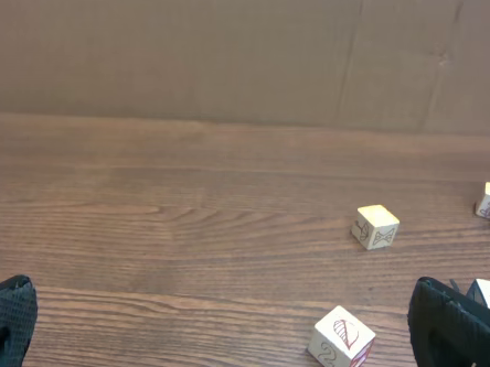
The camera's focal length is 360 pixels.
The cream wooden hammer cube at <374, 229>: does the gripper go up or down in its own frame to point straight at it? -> The gripper should go down.
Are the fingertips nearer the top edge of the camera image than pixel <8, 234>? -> No.
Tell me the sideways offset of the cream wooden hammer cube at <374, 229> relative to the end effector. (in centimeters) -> It's 15.0 centimeters to the right.
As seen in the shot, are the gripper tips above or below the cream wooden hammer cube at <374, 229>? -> In the shot, the gripper tips are below the cream wooden hammer cube at <374, 229>.
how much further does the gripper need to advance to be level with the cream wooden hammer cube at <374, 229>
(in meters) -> 0.210 meters ahead.
